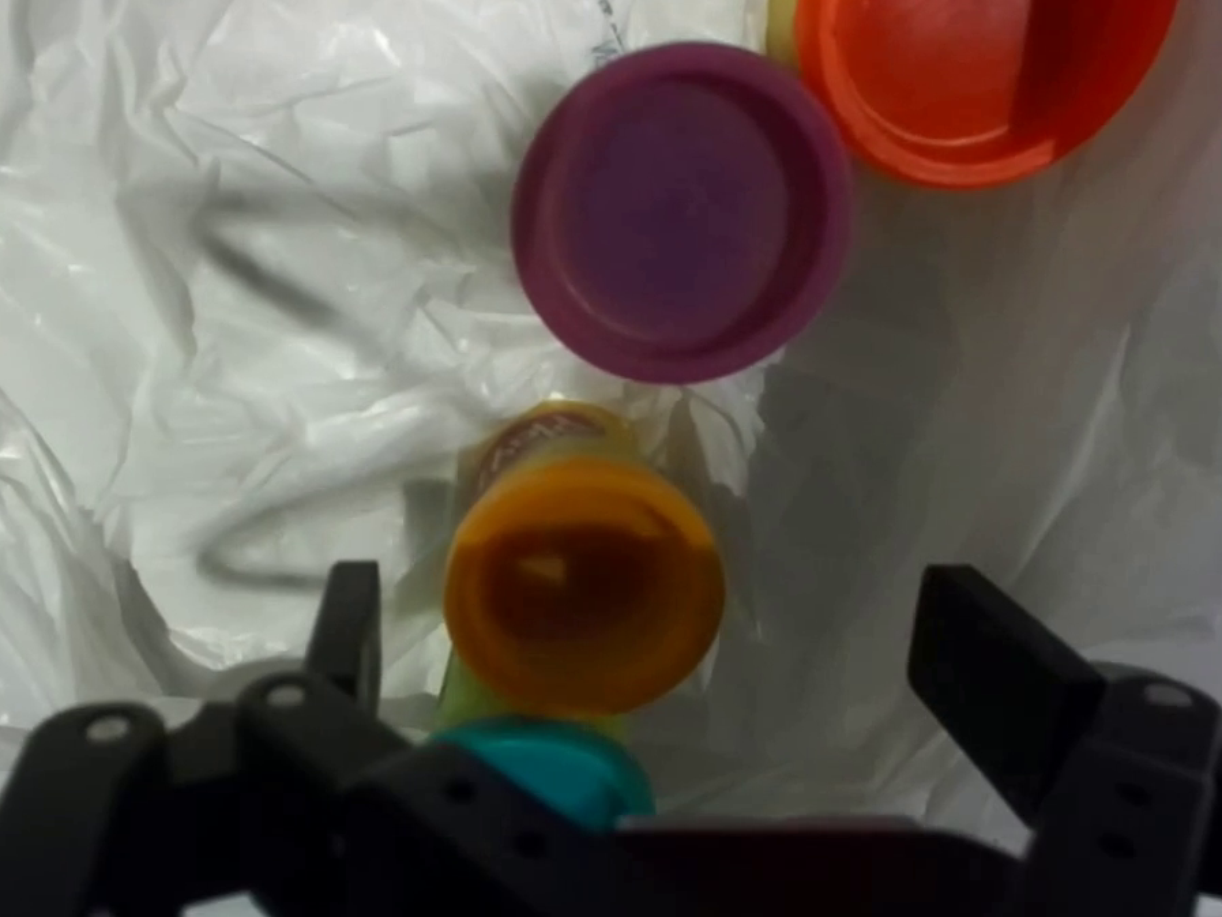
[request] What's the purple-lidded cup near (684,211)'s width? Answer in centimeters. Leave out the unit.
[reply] 5.0
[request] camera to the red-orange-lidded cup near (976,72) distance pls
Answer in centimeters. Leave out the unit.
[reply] 14.7
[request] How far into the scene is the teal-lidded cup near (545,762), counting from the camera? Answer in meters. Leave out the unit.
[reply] 0.184
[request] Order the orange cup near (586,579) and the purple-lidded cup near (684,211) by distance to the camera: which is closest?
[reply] purple-lidded cup
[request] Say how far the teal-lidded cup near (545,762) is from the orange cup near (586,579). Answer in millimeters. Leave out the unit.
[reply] 35
